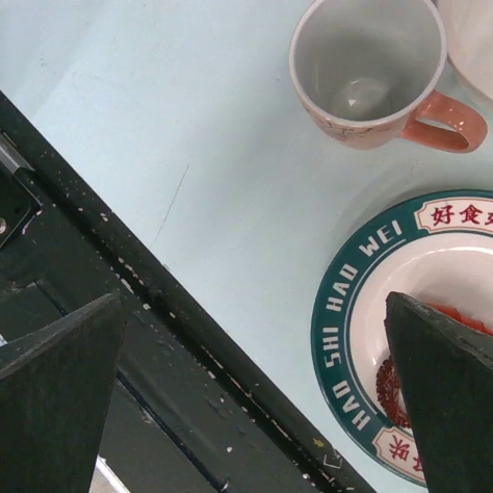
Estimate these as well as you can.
Q1. Would you need to add to the pink-handled mug seen at <369, 47>'s x-coordinate to reach the centre's x?
A1. no

Q2. If you counted objects on each side of the photo's vertical midline, which side's count, left or right, would leave out the pink-handled mug seen at <369, 47>?
A2. left

